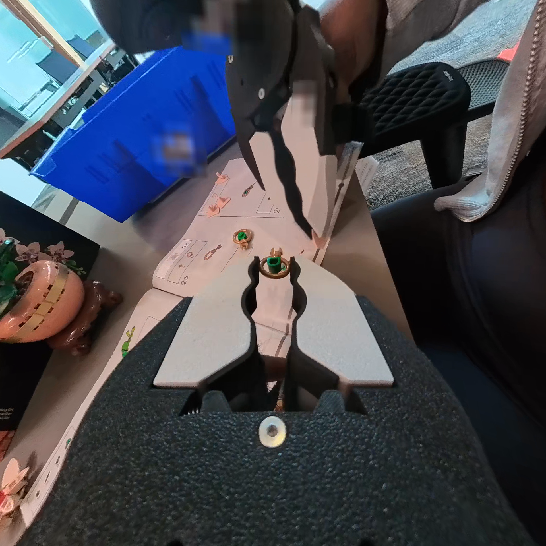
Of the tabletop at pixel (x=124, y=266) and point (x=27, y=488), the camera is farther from the tabletop at pixel (x=124, y=266).
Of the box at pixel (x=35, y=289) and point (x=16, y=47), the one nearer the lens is the box at pixel (x=35, y=289).
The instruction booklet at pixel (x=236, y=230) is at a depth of 24 cm.
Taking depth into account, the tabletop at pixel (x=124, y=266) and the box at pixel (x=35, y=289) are 10 cm apart.
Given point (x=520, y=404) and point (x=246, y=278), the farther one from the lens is point (x=520, y=404).
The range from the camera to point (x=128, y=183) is 31 cm.
